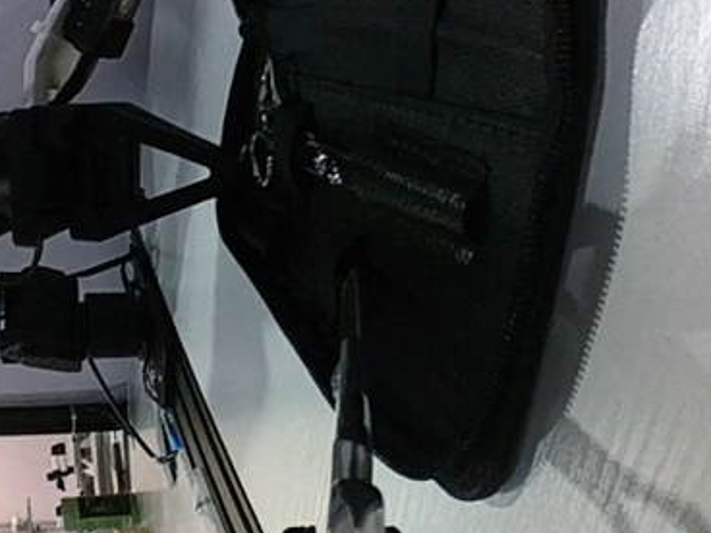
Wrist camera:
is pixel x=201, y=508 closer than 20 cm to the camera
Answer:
no
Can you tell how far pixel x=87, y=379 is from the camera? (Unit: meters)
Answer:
0.832 m
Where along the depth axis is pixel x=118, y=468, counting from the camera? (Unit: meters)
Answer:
0.993 m
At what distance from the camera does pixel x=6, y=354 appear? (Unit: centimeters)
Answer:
51.0 cm
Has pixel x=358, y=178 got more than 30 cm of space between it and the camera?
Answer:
no
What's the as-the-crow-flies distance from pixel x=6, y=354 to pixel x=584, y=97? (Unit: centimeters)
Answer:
53.2 cm
